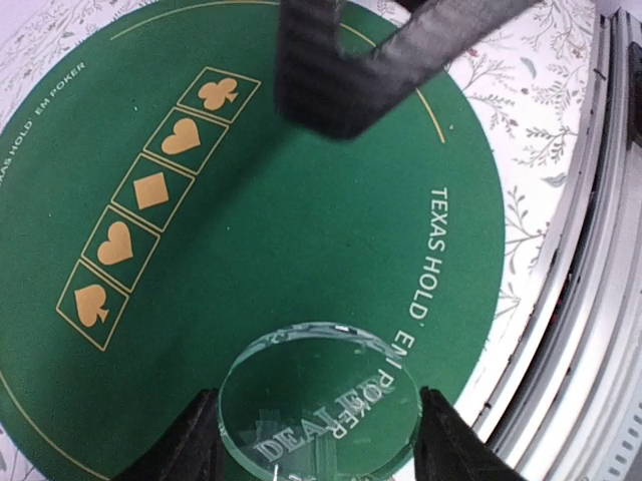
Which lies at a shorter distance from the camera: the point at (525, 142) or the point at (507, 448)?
point at (507, 448)

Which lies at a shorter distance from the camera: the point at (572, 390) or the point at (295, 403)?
point at (295, 403)

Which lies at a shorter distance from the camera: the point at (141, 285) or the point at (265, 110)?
point at (141, 285)

